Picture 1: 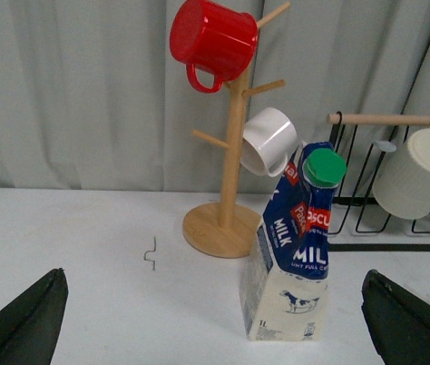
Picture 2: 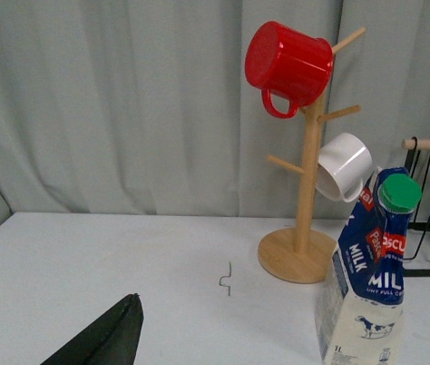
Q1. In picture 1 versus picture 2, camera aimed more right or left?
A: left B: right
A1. B

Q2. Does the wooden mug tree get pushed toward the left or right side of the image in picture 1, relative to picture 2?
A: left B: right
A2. A

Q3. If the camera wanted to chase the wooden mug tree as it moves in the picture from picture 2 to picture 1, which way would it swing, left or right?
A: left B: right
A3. A

